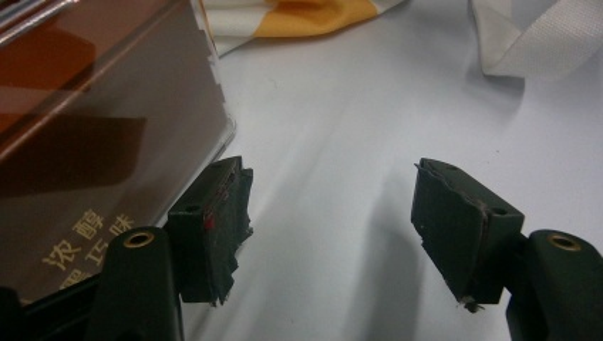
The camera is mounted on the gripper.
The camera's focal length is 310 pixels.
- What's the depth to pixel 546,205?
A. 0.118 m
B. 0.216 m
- A.
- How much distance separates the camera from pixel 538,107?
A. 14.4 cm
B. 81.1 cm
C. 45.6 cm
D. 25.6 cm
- A.
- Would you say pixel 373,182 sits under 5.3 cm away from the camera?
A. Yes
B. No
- B.
